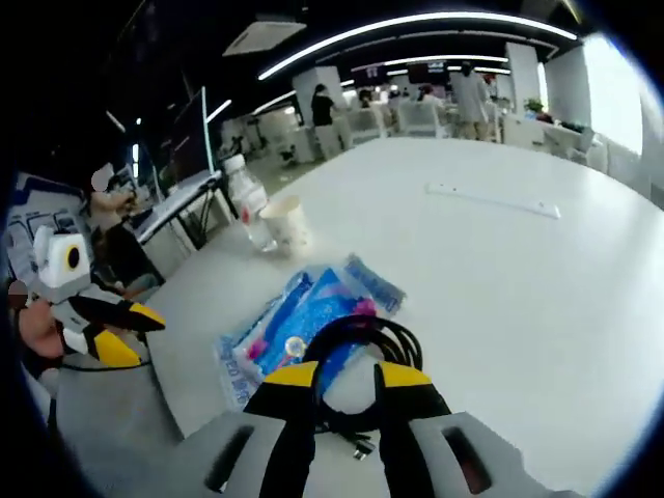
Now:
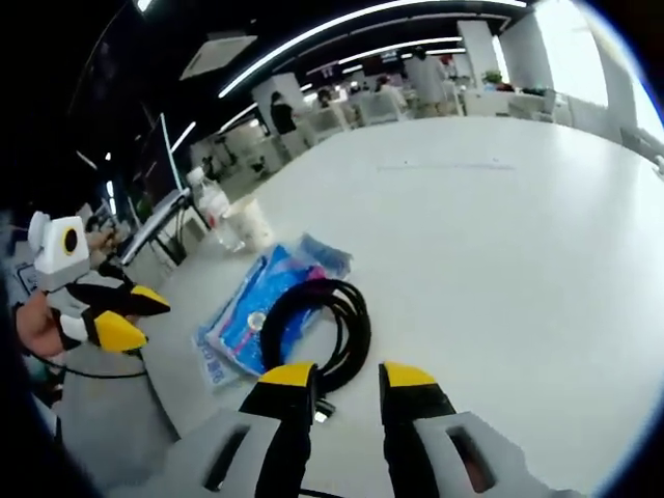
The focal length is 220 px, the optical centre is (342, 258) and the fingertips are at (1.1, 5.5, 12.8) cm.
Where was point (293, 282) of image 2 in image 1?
[339, 312]
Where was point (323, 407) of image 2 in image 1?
[364, 446]
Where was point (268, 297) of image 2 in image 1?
[310, 322]
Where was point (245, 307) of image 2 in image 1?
[283, 330]
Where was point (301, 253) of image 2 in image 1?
[350, 279]
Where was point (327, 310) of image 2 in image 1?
[374, 347]
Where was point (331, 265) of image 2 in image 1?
[382, 298]
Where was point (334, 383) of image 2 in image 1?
[374, 422]
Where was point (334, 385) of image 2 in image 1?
[374, 424]
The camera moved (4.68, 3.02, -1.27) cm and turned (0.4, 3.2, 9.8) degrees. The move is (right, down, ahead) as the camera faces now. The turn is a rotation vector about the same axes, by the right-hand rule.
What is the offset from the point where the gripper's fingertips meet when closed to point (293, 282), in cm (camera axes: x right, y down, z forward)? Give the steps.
Match in image 1: (339, 312)
Lens distortion: small
With the camera's turn undone = (339, 312) rotated by (-0.4, -3.2, -9.8) degrees = (336, 314)
Parallax in x = 336 − 293 = 43 px
Pixels from centre = 336 − 342 = -6 px
Depth = (focal length × move right − pixels from centre × move ahead) ÷ parallax = (220 × 4.68 − (-6) × (-1.27)) ÷ 43 = (1029.6 − 7.62) ÷ 43 = 1021.98 ÷ 43 = 23.8 cm
Right of the camera ≈ -5.4 cm
Down from the camera ≈ 2.7 cm
From the fingertips = (right, down, depth) − fingertips = (-5.4, 2.7, 23.8) − (1.1, 5.5, 12.8) = (-6.5, -2.8, 11.0) cm
Is that point where the fingertips would close? no
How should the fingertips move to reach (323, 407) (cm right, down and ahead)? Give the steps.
Match in image 1: (364, 446)
Lens distortion: too large to triangulate
Depth ≈ 13.5 cm
Right of the camera ≈ -1.4 cm
Down from the camera ≈ 11.0 cm
From the fingertips = (right, down, depth) − fingertips = (-1.4, 11.0, 13.5) − (1.1, 5.5, 12.8) = (-2.5, 5.5, 0.7) cm
Is that point where the fingertips would close? no
